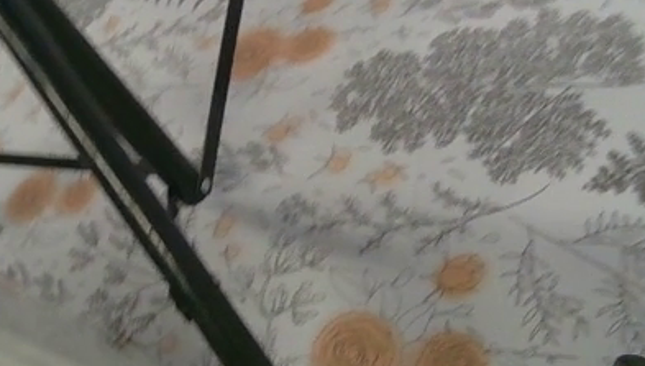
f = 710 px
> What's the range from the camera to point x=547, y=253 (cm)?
That's 30.0 centimetres.
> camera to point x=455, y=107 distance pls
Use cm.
I'd estimate 36.1 centimetres.
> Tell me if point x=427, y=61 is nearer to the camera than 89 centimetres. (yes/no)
yes
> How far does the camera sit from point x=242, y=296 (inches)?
The depth is 13.5 inches.
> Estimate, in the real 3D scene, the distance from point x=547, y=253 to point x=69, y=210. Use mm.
I get 279 millimetres.
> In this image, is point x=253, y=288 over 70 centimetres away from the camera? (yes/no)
no
